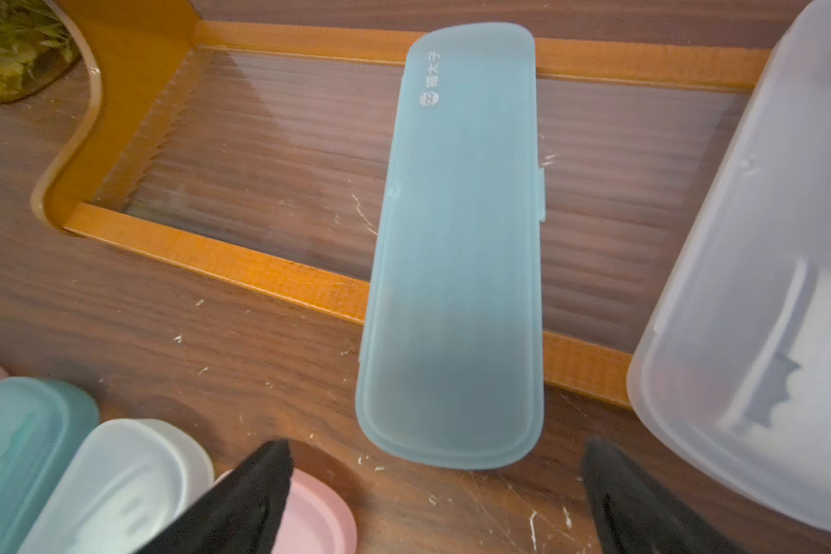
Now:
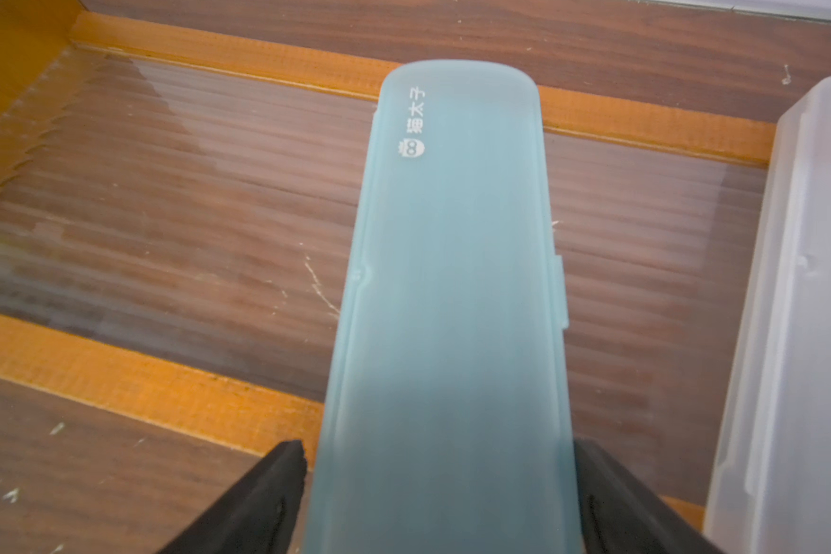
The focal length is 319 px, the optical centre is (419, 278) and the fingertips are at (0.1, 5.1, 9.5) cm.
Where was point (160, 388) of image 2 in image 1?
[260, 269]
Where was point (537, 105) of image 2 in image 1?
[532, 54]
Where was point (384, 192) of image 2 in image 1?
[409, 133]
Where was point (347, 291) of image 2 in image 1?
[384, 204]
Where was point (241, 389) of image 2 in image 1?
[309, 270]
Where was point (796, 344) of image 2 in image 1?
[719, 227]
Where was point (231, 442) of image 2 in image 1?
[303, 301]
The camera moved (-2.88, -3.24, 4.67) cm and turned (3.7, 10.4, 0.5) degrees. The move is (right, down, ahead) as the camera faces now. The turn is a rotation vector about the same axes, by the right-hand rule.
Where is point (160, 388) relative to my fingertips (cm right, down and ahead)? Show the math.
Match in image 1: (260, 269)
Lens distortion: small
Without the rotation = (260, 269) rotated by (-3.7, -10.4, -0.5) degrees = (179, 292)
Disparity in y = 292 − 388 = -96 px
Pixels from centre = 292 − 278 = 14 px
Depth = (focal length × move down − pixels from centre × move ahead) / disparity = (319 × (-3.24) − 14 × 4.67) / (-96) = (-1033.56 − 65.38) / (-96) = -1098.94 / (-96) = 11.4 cm
Right of the camera ≈ -9.3 cm
Down from the camera ≈ 3.7 cm
From the fingertips = (right, down, depth) − fingertips = (-9.3, 3.7, 11.4) − (0.1, 5.1, 9.5) = (-9.4, -1.4, 1.9) cm
Would closing now pinch that exact spot? no
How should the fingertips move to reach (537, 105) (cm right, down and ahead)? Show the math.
Match in image 1: (532, 54)
Lens distortion: small
Without the rotation = (532, 54) rotated by (-3.7, -10.4, -0.5) degrees = (465, 92)
Disparity in x = 465 − 537 = -72 px
Pixels from centre = 465 − 419 = 46 px
Depth = (focal length × move right − pixels from centre × move ahead) / disparity = (319 × (-2.88) − 46 × 4.67) / (-72) = (-918.72 − 214.82) / (-72) = -1133.54 / (-72) = 15.7 cm
Right of the camera ≈ 5.8 cm
Down from the camera ≈ -8.0 cm
From the fingertips = (right, down, depth) − fingertips = (5.8, -8.0, 15.7) − (0.1, 5.1, 9.5) = (5.7, -13.1, 6.2) cm
Would closing now pinch that exact spot? no
